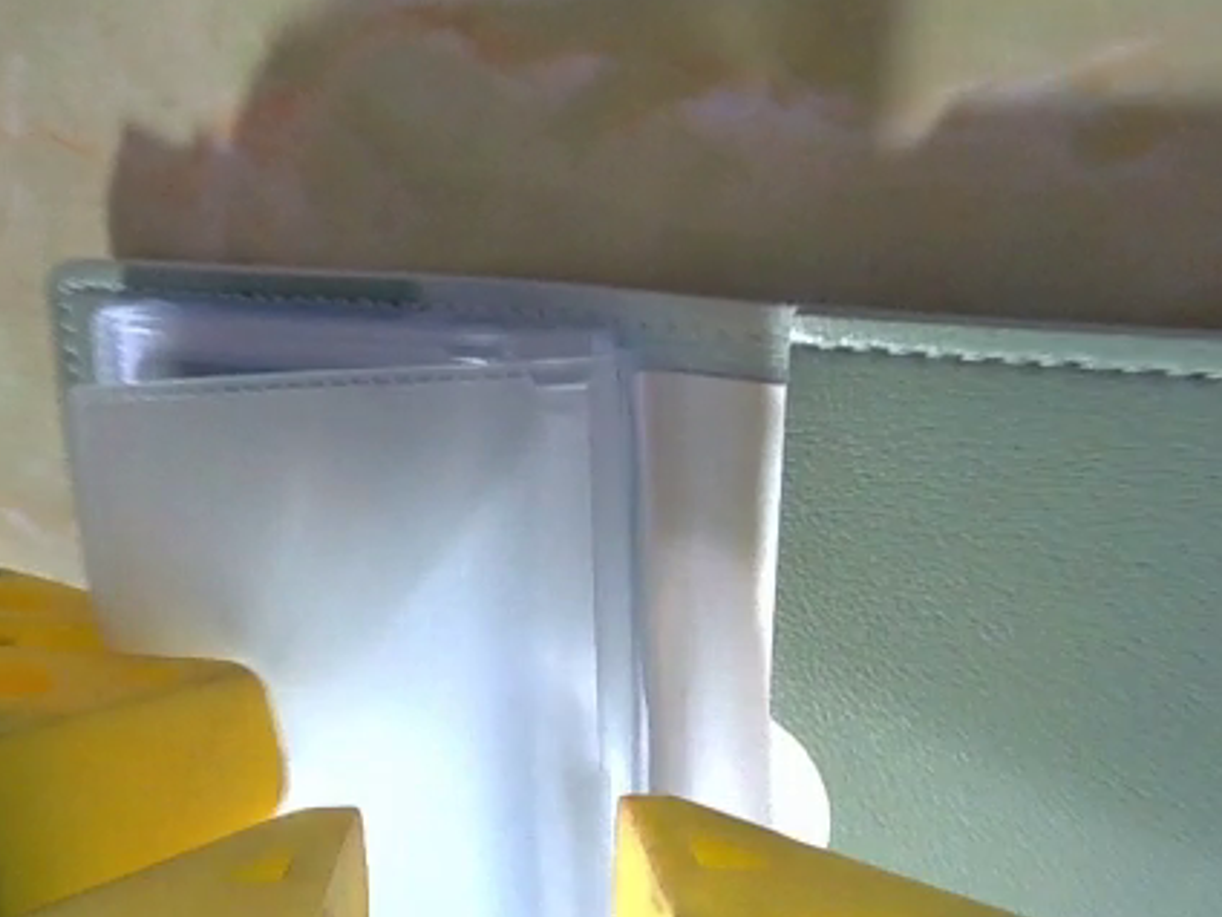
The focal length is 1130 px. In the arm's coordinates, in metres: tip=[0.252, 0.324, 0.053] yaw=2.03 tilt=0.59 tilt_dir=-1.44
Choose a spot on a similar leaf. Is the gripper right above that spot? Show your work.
Similar leaf: at (402, 586)
Where the gripper would land: (650, 692)
Error right in the picture: about -0.025 m
Error up in the picture: about 0.011 m
Picture right, in the arm's axes = (cos(yaw), sin(yaw)) = (cos(2.03), sin(2.03)) = (-0.443, 0.896)
Picture up, in the arm's axes = (-sin(yaw), cos(yaw)) = (-0.896, -0.443)
Move = error right * picture right + error up * picture up = -0.025 * (-0.443, 0.896) + 0.011 * (-0.896, -0.443) = (0.001, -0.027) m
New position = tip + move = (0.252, 0.324) + (0.001, -0.027) = (0.253, 0.297) m
Length of the move = sqrt(0.001^2 + (-0.027)^2) = 0.027 m
Lined up (within 0.02 m)? 0.027 >= 0.02, so no
